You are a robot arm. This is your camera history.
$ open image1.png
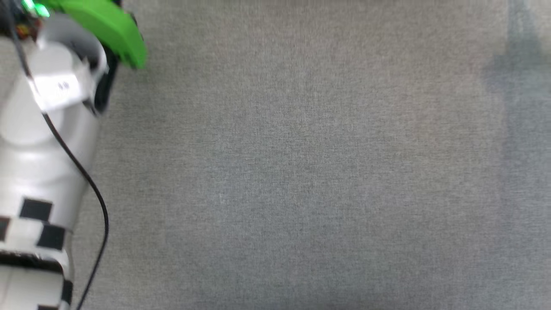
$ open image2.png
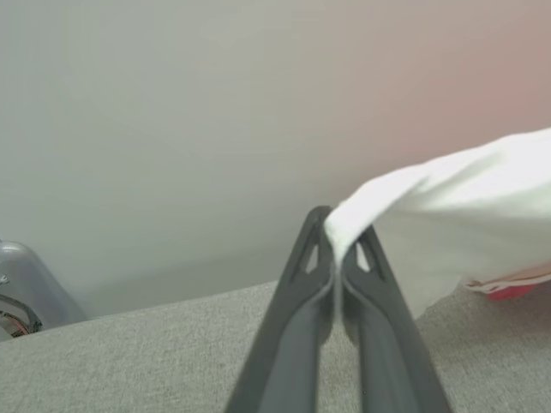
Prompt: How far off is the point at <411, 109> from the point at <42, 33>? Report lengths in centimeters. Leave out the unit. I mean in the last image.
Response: 31.0

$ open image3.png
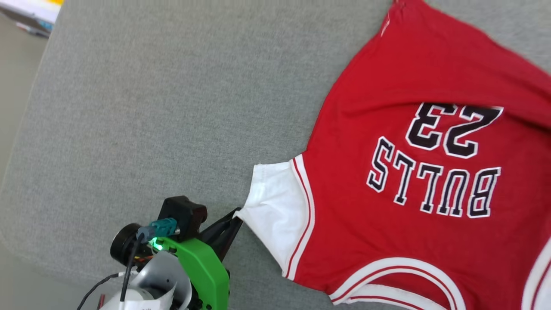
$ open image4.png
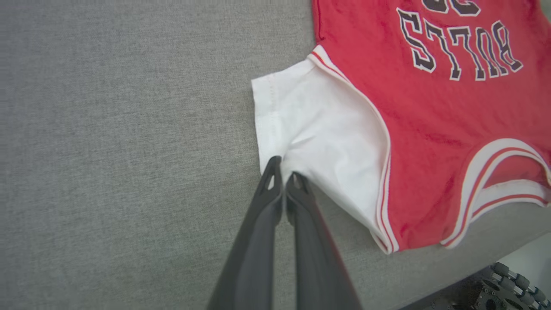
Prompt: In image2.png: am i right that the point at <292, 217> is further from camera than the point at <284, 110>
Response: yes

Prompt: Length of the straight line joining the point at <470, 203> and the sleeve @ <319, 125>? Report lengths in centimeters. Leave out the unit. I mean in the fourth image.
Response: 14.0

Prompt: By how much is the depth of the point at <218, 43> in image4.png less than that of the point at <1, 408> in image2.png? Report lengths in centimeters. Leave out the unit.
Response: 5.7

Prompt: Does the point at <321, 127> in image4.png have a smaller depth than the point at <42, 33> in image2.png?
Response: yes

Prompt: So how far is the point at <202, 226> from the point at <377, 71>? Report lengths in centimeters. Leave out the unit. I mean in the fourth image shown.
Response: 18.0

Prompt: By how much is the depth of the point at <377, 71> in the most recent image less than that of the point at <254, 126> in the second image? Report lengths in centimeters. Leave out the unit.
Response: 21.2

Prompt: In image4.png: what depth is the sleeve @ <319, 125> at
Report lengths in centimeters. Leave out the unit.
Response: 15.3

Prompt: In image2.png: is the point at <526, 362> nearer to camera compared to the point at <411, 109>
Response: yes

